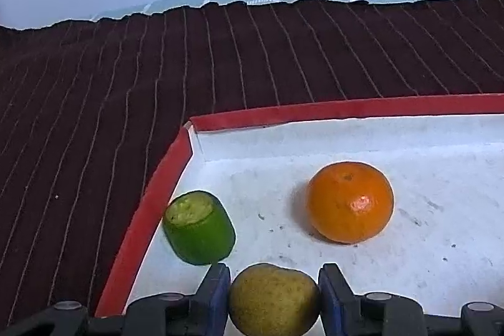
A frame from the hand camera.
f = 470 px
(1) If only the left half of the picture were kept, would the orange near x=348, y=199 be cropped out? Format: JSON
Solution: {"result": "yes"}
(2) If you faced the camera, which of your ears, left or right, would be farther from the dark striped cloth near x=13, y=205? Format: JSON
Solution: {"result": "left"}
